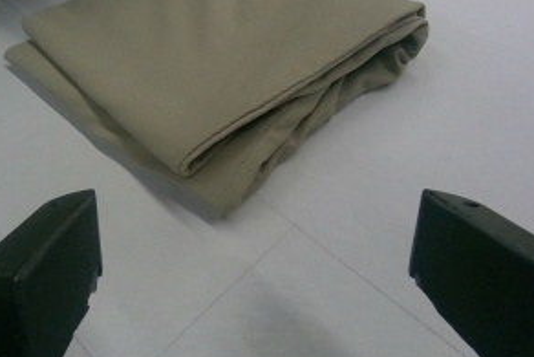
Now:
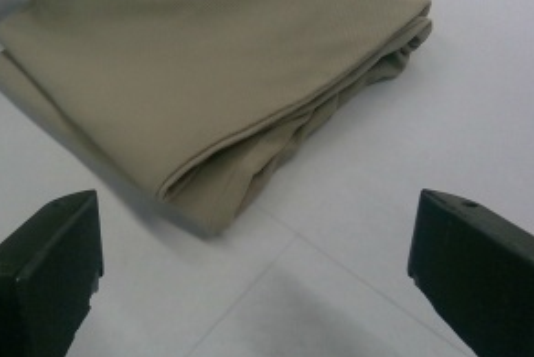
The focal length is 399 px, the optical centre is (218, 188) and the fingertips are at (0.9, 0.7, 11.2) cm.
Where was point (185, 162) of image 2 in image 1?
[208, 137]
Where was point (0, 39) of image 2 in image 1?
[27, 29]
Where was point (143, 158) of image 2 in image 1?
[166, 135]
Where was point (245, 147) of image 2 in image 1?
[257, 133]
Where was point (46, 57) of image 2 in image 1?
[75, 45]
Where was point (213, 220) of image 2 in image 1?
[223, 201]
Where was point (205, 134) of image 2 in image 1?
[225, 113]
